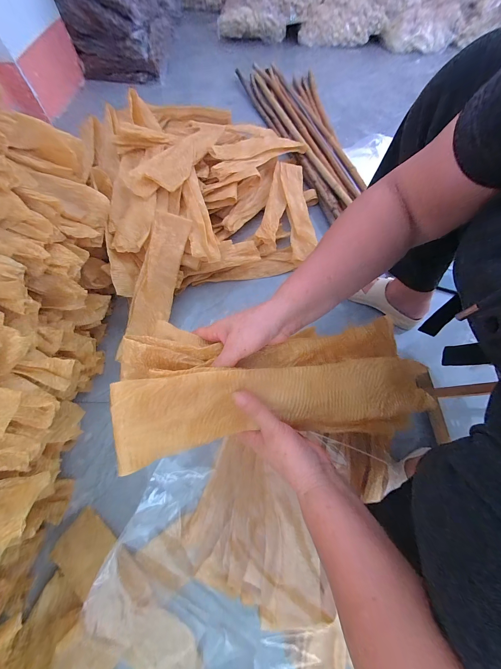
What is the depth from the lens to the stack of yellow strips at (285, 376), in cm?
30.0
